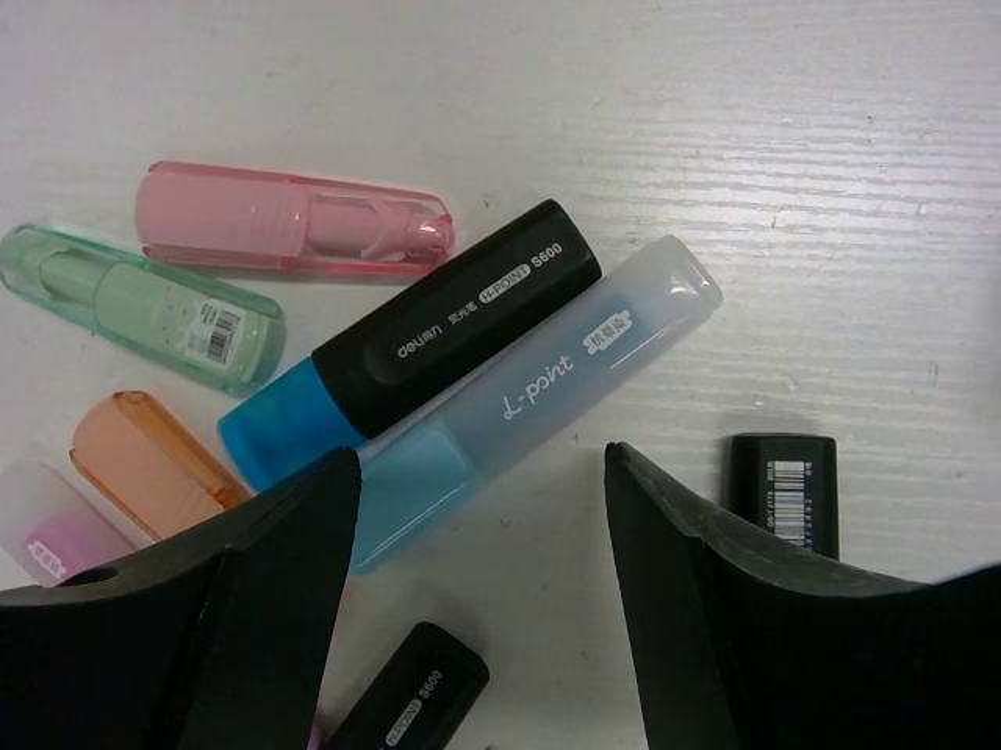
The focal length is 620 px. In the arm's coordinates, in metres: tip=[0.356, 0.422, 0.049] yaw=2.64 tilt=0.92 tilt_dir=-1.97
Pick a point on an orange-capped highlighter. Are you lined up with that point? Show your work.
Orange-capped highlighter: pixel (133, 452)
Spot straight below the gripper: (481, 459)
Error right in the image ≈ -0.094 m
Error up in the image ≈ 0.002 m
Image right, in the arm's axes = (cos(yaw), sin(yaw)) = (cos(2.64), sin(2.64)) = (-0.877, 0.481)
Image up, in the arm's axes = (-sin(yaw), cos(yaw)) = (-0.481, -0.877)
Move = error right · image right + error up · image up = -0.094 · (-0.877, 0.481) + 0.002 · (-0.481, -0.877) = (0.081, -0.047) m
Goal = tip + move = (0.356, 0.422) + (0.081, -0.047) = (0.437, 0.375) m
Distance to move = √(0.081² + (-0.047)²) = 0.094 m
Lined up (within 0.02 m)? 0.094 ≥ 0.02, so no
